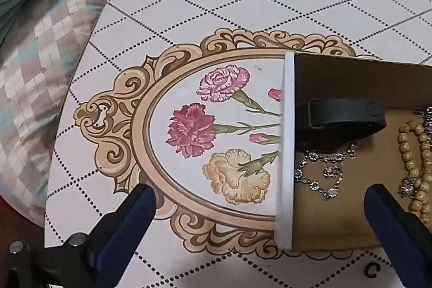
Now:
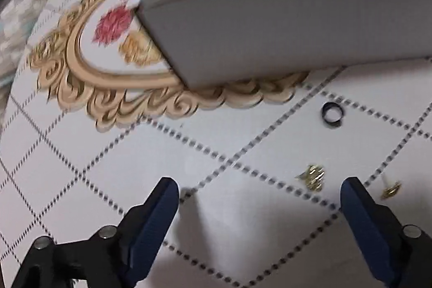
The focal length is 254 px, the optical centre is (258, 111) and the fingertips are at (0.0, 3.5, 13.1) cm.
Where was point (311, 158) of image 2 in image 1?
out of view
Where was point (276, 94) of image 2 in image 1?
[340, 252]
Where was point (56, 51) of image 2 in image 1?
[117, 128]
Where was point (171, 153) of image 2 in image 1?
[258, 283]
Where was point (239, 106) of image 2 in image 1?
[314, 258]
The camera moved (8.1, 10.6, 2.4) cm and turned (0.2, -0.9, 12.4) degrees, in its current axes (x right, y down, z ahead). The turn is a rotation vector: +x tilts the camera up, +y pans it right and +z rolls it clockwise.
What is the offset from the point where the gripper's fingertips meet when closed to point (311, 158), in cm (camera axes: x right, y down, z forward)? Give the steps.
In image 1: out of view, so can't triangulate
Depth by eye ~ 13.0 cm
Right of the camera = (x - centre x) * depth / focal length = (311 - 258) * 13.0 / 254 = 2.7 cm
Down from the camera = (y - centre y) * depth / focal length = (158 - 111) * 13.0 / 254 = 2.4 cm
Offset = (right, down, depth) - fingertips = (2.7, 2.4, 13.0) - (0.0, 3.5, 13.1) = (2.7, -1.1, -0.1) cm
If I closed now, would that point be between the fingertips? maybe
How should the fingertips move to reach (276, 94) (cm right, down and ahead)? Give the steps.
In image 1: (340, 252)
Lens distortion: too large to triangulate
Depth by eye ~ 14.7 cm
Right of the camera = (x - centre x) * depth / focal length = (276 - 258) * 14.7 / 254 = 1.0 cm
Down from the camera = (y - centre y) * depth / focal length = (94 - 111) * 14.7 / 254 = -1.0 cm
Offset = (right, down, depth) - fingertips = (1.0, -1.0, 14.7) - (0.0, 3.5, 13.1) = (1.0, -4.5, 1.6) cm
If I closed now, would that point be between the fingertips? no
